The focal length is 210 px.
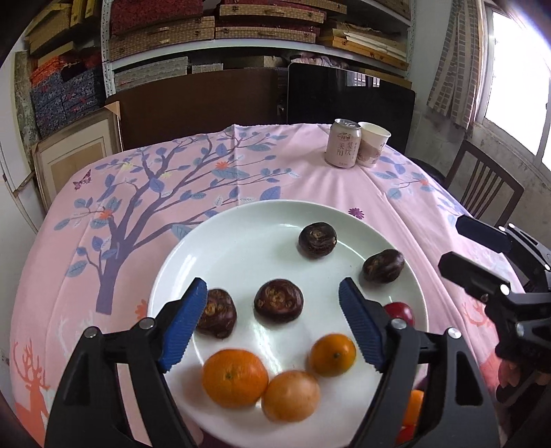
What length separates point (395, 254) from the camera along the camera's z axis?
0.626 feet

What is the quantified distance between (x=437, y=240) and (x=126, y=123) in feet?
4.083

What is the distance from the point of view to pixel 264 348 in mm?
162

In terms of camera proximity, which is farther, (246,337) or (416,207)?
(416,207)

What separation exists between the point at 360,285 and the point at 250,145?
36.4 centimetres

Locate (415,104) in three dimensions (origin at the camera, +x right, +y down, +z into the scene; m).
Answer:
(1.074, -0.920, 1.122)

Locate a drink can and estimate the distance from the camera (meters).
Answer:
(342,148), 0.374 meters

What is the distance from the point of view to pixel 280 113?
1041mm

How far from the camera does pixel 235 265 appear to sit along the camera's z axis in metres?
0.216

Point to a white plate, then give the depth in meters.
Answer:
[240,224], 0.238 meters

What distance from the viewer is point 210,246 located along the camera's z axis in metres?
0.216

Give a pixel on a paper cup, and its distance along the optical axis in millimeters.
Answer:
(372,145), 374 millimeters

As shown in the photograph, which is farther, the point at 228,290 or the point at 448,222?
the point at 448,222

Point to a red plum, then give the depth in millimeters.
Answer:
(399,312), 147 millimeters

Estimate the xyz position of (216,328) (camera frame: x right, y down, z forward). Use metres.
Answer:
(-0.046, 0.082, 0.154)

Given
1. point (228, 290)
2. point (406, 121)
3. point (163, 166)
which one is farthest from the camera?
point (406, 121)

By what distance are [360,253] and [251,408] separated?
0.195 meters

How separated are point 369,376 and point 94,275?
324 millimetres

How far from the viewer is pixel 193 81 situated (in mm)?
801

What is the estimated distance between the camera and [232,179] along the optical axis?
1.145 ft

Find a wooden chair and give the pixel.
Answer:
(488, 186)

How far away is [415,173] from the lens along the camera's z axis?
39.4 cm
